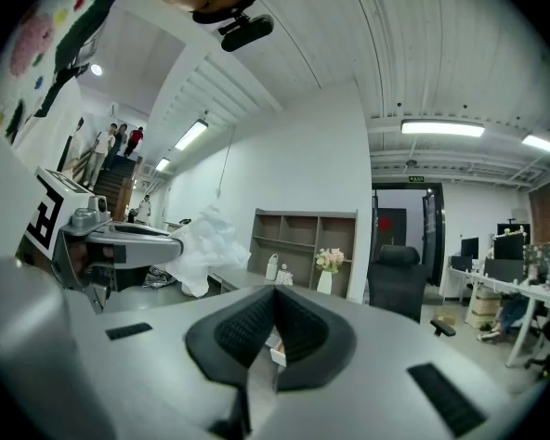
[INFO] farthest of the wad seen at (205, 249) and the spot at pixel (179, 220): spot at pixel (179, 220)
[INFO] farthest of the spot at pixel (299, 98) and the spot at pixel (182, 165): spot at pixel (182, 165)
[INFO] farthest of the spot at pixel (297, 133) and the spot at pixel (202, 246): spot at pixel (297, 133)
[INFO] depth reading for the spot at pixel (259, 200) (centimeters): 149
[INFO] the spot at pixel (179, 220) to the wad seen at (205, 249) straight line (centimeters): 356
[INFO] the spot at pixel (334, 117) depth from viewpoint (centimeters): 112
